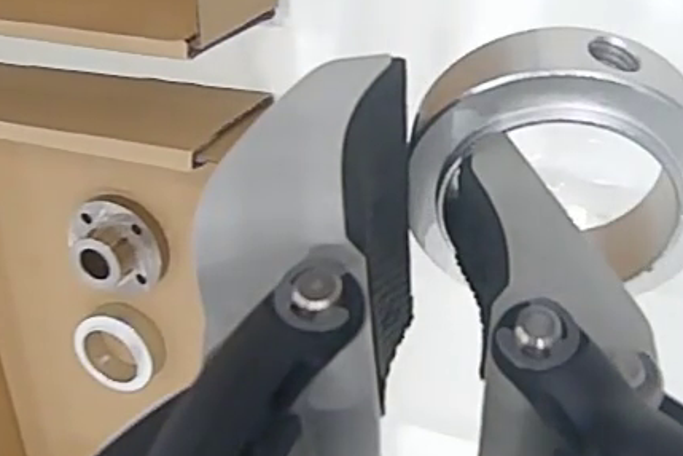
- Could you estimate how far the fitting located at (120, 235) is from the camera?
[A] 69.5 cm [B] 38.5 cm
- [B] 38.5 cm
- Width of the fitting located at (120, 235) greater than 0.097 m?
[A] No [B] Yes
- [A] No
